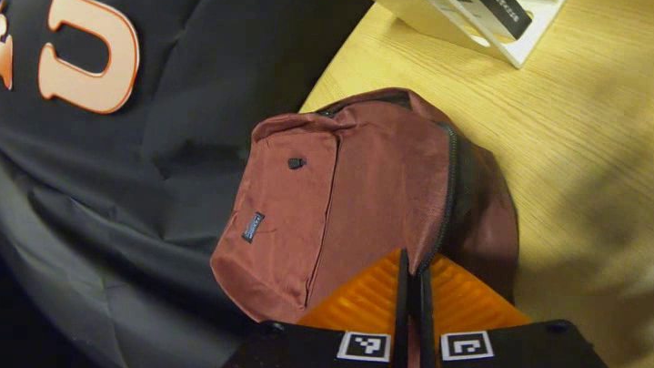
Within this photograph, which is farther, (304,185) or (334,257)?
(304,185)

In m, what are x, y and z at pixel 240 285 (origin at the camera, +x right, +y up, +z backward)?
(-0.107, -0.137, -0.317)

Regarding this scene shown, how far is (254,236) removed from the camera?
35.0 cm

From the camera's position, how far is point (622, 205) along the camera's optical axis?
11.3cm

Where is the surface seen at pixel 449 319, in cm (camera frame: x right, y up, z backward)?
(3.7, -5.5, -8.4)

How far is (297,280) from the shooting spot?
28.0 centimetres

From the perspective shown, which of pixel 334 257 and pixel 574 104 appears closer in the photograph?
pixel 574 104

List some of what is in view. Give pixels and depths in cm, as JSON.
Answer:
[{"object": "schoolbag", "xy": [360, 192], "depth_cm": 24.0}]

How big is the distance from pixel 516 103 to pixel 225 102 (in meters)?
0.564

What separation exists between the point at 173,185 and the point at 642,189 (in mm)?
845

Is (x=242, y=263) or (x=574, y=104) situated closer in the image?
(x=574, y=104)

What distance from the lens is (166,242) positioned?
61.9 centimetres

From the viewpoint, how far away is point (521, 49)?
18.8 centimetres

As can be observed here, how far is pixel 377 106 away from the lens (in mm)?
240

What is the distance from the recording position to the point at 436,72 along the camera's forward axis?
11.85 inches

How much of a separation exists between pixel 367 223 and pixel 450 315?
5.44 inches

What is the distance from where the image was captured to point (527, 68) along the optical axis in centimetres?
19.0

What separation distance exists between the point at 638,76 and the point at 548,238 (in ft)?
0.505
